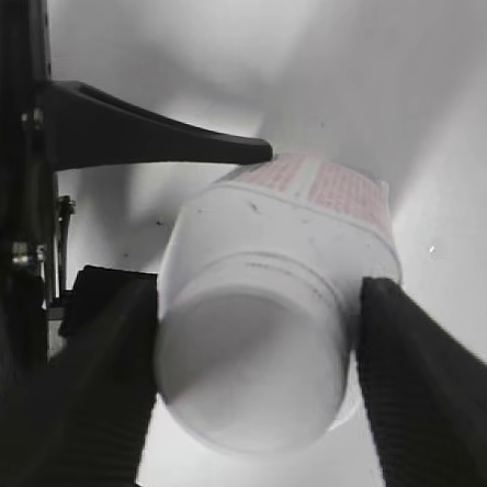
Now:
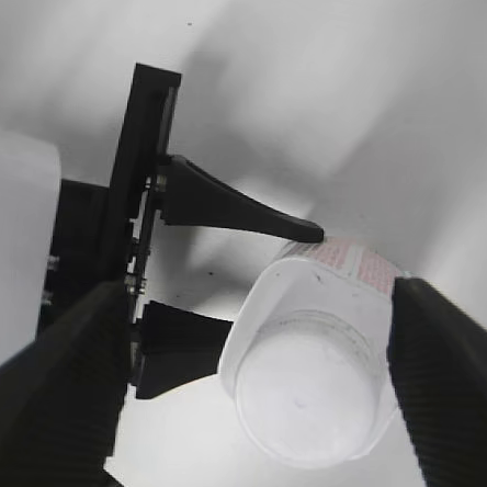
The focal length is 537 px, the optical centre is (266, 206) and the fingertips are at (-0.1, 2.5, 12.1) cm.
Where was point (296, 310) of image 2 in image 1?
[228, 255]
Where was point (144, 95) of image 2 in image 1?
out of view
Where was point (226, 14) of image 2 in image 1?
out of view
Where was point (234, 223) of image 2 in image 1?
[153, 154]
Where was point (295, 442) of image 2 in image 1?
[241, 433]
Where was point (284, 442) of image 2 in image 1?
[227, 431]
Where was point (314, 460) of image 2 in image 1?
[267, 449]
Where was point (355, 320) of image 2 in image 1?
[309, 256]
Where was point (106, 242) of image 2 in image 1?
out of view
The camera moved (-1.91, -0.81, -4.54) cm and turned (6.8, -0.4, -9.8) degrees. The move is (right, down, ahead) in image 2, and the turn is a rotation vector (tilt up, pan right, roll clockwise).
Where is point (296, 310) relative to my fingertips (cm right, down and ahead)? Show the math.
Match in image 1: (228, 255)
Lens distortion: small
Without the rotation = (228, 255) rotated by (-6.8, 0.4, 9.8) degrees = (218, 313)
Shift in x = 218 - 296 = -78 px
Pixels from centre = 218 - 266 = -48 px
Depth = (focal length × move right - pixels from centre × move ahead) / shift = (537 × (-1.91) - (-48) × (-4.54)) / (-78) = (-1025.67 - 217.92) / (-78) = -1243.59 / (-78) = 15.9 cm
Right of the camera = (x - centre x) × depth / focal length = (296 - 266) × 15.9 / 537 = 0.9 cm
Down from the camera = (y - centre y) × depth / focal length = (310 - 206) × 15.9 / 537 = 3.1 cm
Offset = (right, down, depth) - fingertips = (0.9, 3.1, 15.9) - (-0.1, 2.5, 12.1) = (1.0, 0.6, 3.8) cm
Between the fingers? no
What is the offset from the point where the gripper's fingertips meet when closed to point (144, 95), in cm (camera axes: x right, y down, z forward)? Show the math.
Match in image 1: out of view, so can't triangulate
Depth ≈ 20.6 cm
Right of the camera = (x - centre x) × depth / focal length = (144 - 266) × 20.6 / 537 = -4.7 cm
Down from the camera = (y - centre y) × depth / focal length = (95 - 206) × 20.6 / 537 = -4.3 cm
Offset = (right, down, depth) - fingertips = (-4.7, -4.3, 20.6) - (-0.1, 2.5, 12.1) = (-4.6, -6.8, 8.5) cm
Between the fingers? no
